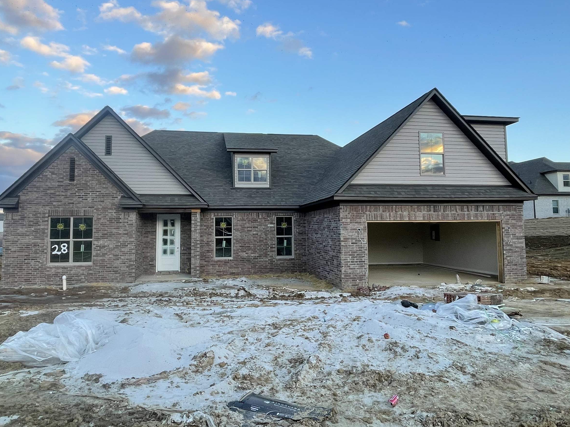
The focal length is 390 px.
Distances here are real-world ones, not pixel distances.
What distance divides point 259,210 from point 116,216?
5939 mm

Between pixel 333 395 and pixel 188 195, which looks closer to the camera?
pixel 333 395

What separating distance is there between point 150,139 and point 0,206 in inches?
325

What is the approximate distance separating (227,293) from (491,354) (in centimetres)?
818

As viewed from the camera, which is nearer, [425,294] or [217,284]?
[425,294]

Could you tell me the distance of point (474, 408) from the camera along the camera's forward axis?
183 inches

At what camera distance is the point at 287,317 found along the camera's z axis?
8.86 meters

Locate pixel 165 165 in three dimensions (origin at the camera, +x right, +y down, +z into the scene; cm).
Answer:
(-513, -208, 1648)

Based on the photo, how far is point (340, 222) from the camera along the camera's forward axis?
13748 mm

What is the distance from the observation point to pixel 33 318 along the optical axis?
8866 millimetres

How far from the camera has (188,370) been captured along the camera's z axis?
568cm

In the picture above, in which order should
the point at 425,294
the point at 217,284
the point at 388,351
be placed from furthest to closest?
the point at 217,284
the point at 425,294
the point at 388,351

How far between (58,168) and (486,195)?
16.2 m

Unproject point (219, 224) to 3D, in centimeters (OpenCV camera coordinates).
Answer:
(-297, 49, 1733)

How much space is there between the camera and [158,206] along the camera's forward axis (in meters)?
15.6

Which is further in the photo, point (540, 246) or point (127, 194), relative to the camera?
point (540, 246)

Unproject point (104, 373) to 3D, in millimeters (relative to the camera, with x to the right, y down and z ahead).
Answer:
(-2635, 2333, 5637)

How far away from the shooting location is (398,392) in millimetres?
5075

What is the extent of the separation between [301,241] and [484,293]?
8.51 m

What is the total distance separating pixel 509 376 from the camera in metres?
5.64

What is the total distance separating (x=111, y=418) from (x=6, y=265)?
507 inches

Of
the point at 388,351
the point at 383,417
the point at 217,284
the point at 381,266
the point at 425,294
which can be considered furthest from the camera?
the point at 381,266

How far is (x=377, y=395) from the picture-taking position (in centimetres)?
501
